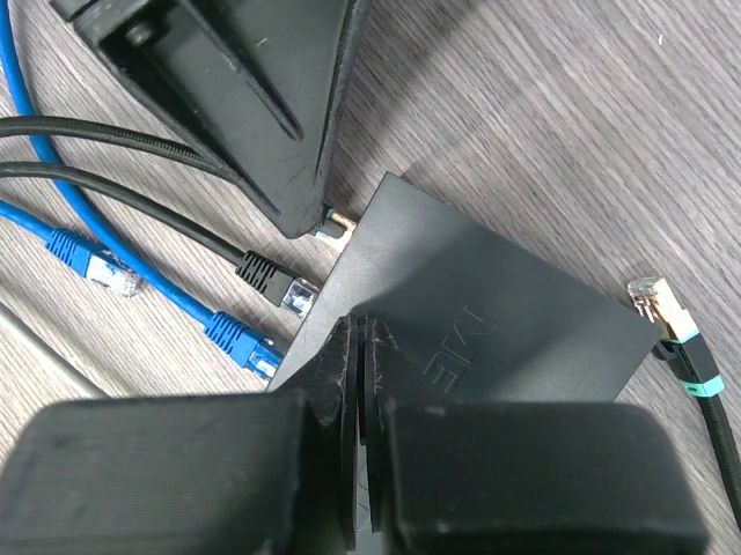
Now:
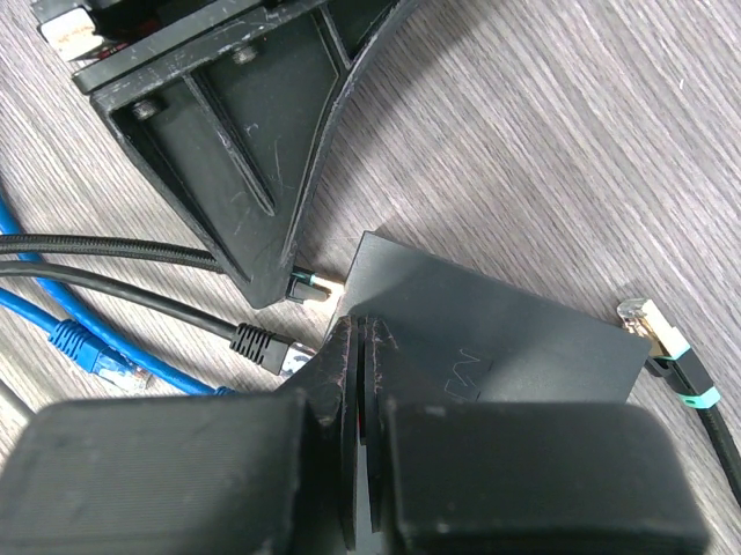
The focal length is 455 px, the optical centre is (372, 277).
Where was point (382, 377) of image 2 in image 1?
on the gripper
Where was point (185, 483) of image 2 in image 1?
on the gripper
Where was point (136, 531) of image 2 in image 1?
on the gripper
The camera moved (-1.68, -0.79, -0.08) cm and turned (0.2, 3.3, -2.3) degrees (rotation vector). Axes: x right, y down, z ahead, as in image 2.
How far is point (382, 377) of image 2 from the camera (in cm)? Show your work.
Match in image 1: it moves with the camera, so can't triangulate
Depth: about 9.4 cm
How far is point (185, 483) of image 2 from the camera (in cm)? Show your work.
Match in image 1: it moves with the camera, so can't triangulate
Depth: about 3.1 cm
